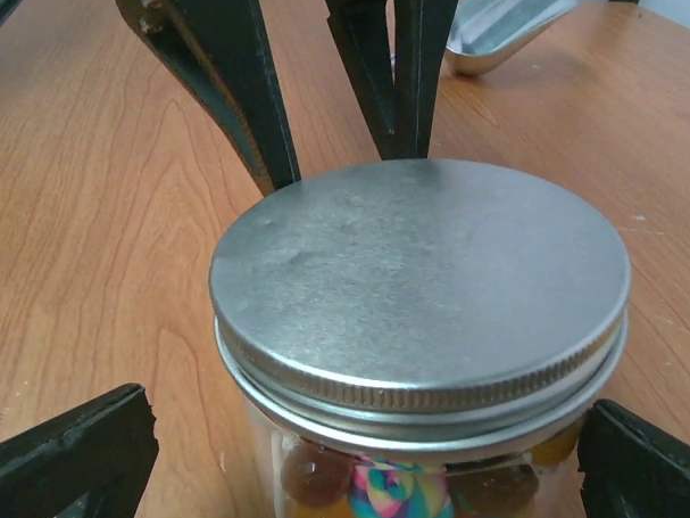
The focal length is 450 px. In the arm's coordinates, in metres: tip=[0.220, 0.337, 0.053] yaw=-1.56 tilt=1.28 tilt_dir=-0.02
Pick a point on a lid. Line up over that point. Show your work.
Lid: at (400, 301)
Going straight down, the gripper lands at: (369, 419)
Error right in the image: about 0.002 m
Error up in the image: about 0.006 m
Image right, in the arm's axes = (cos(yaw), sin(yaw)) = (cos(-1.56), sin(-1.56)) = (0.011, -1.000)
Image up, in the arm's axes = (-sin(yaw), cos(yaw)) = (1.000, 0.011)
Move = error right * image right + error up * image up = 0.002 * (0.011, -1.000) + 0.006 * (1.000, 0.011) = (0.006, -0.002) m
New position = tip + move = (0.220, 0.337) + (0.006, -0.002) = (0.226, 0.335) m
Length of the move = sqrt(0.006^2 + (-0.002)^2) = 0.006 m
Lined up before the move (within 0.02 m)? 0.006 < 0.02, so yes
